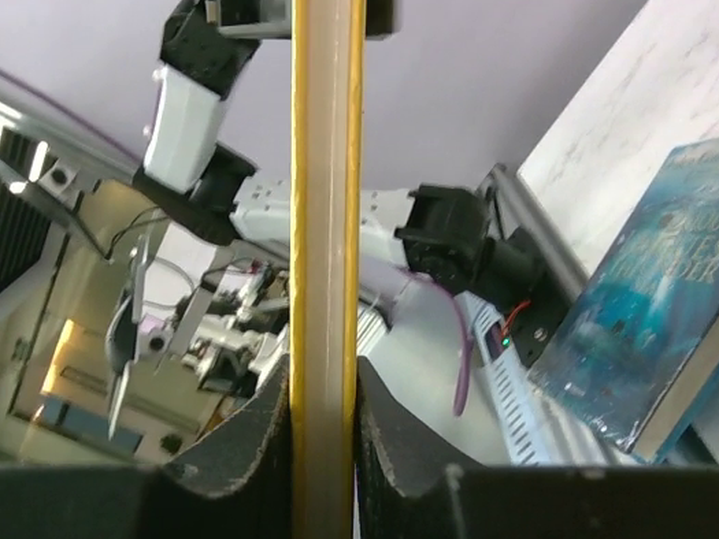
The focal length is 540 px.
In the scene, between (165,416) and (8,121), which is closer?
(8,121)

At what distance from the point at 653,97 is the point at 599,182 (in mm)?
92

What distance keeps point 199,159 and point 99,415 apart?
4887mm

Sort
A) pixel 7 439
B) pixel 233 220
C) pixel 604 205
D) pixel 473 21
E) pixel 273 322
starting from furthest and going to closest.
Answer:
1. pixel 7 439
2. pixel 273 322
3. pixel 473 21
4. pixel 233 220
5. pixel 604 205

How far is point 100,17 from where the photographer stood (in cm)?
73.0

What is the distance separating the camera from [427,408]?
64.4cm

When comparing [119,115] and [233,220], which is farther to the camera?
[119,115]

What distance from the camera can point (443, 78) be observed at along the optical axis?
0.770 m

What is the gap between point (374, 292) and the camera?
3.070ft

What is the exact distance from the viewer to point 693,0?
1.834ft

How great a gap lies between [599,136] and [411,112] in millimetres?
283

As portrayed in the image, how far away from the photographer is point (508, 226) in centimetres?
68.3

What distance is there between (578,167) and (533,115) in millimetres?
223

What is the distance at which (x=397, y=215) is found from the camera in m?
0.515

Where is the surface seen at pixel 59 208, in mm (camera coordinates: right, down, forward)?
(-455, -93, 789)

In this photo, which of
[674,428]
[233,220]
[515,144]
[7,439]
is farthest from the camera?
[7,439]

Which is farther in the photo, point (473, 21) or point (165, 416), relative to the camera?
point (165, 416)

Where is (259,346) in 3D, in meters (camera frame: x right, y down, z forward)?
(-0.284, 0.219, 1.496)

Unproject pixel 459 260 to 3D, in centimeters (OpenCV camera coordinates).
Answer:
(9.2, -0.8, 50.2)

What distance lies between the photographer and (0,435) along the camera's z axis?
14.477 ft

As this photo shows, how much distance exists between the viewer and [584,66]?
762mm

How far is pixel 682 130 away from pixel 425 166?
0.401m

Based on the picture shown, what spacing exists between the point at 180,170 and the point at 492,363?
37.4cm
